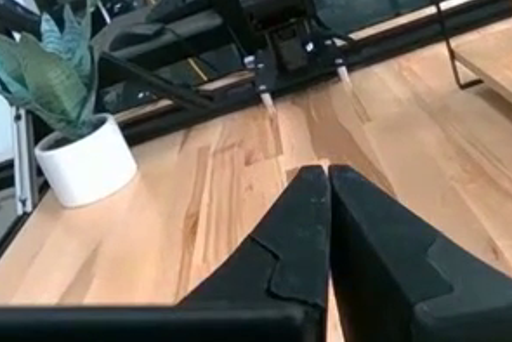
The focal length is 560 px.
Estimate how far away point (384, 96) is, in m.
0.648
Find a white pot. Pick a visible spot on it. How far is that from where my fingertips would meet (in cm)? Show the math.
Where the fingertips would meet: at (335, 187), depth ~ 10.9 cm
White pot: at (89, 167), depth ~ 63.2 cm
Ahead = object depth - fingertip depth = 63.2 - 10.9 = 52.3 cm
Right of the fingertips ~ -22.6 cm
Down from the fingertips ~ 6.7 cm
Distance = sqrt(ahead**2 + right**2 + down**2) = sqrt(52.3**2 + (-22.6)**2 + 6.7**2) = 57.4 cm
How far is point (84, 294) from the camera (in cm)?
47.4
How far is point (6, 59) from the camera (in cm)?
58.5
